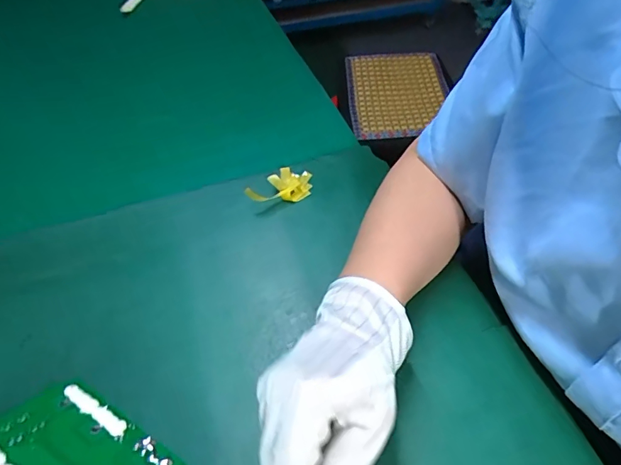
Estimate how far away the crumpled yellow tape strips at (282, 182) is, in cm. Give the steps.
Edge pixels: (245, 188), (311, 189)
Physical size: about 7.0 cm
Apparent size = sqrt((311 - 245)^2 + (189 - 188)^2) = 66 px
Focal length: about 450 px
Distance from the camera = focal length * physical size / apparent size = 450 * 7.0 / 66 = 47.7 cm
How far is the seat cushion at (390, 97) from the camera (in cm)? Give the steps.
Edge pixels: (347, 91), (449, 91)
Physical size: about 22.4 cm
Apparent size = 449 - 347 = 102 px
Distance from the camera = focal length * physical size / apparent size = 450 * 22.4 / 102 = 98.8 cm
